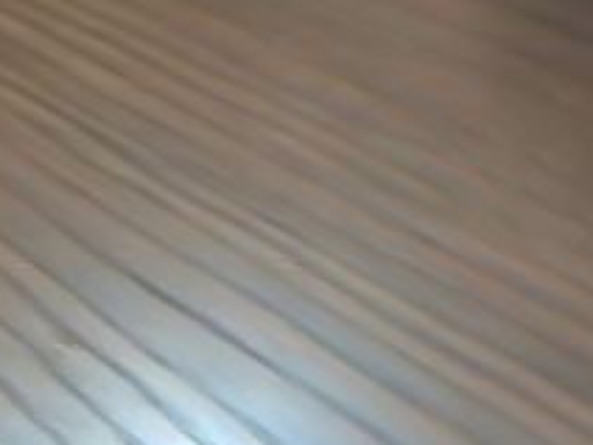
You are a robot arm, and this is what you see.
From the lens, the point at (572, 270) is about 8.3 inches away.
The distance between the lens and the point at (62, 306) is 9.5 inches.
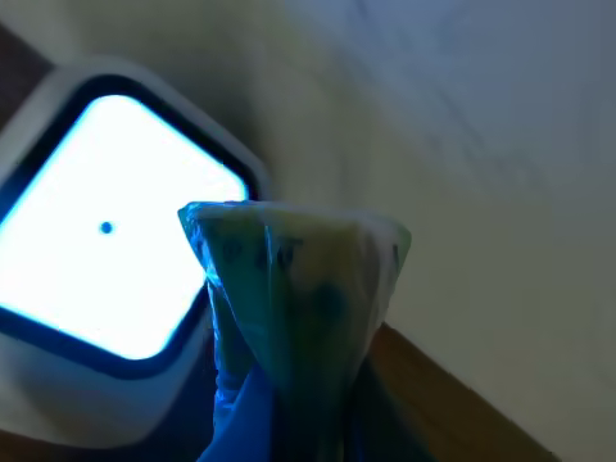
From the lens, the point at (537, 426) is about 16.5 inches away.
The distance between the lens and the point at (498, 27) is 5.8 inches.
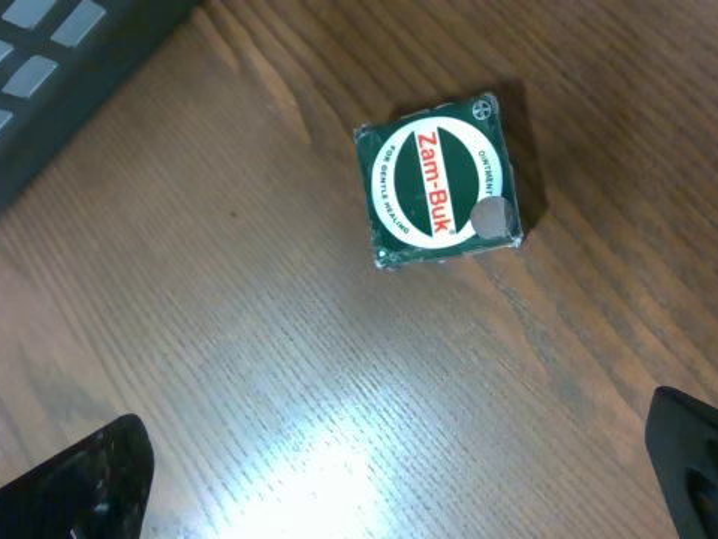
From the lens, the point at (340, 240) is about 9.5 inches away.
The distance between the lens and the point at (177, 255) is 10.8 inches.
